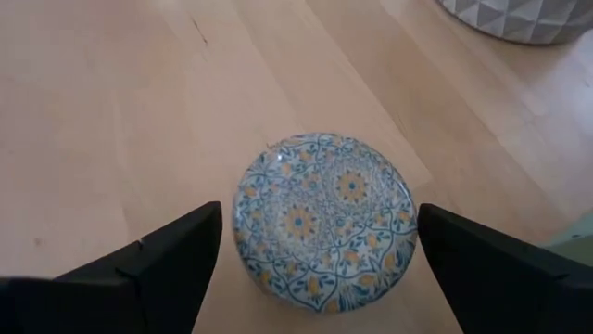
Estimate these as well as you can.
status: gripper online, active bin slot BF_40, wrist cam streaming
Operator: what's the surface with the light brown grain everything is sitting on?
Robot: a wooden tabletop
Operator: Please find the distance between the small patterned candle @ column 322, row 221 and the gripper's fingertips. Use a full sentence.
Robot: The distance separating the small patterned candle @ column 322, row 221 from the fingertips is 0.9 centimetres.
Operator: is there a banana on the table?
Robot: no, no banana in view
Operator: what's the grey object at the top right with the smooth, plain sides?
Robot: its sides are faceted, not smooth; looks like a pot or bowl
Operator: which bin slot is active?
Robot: BF_40
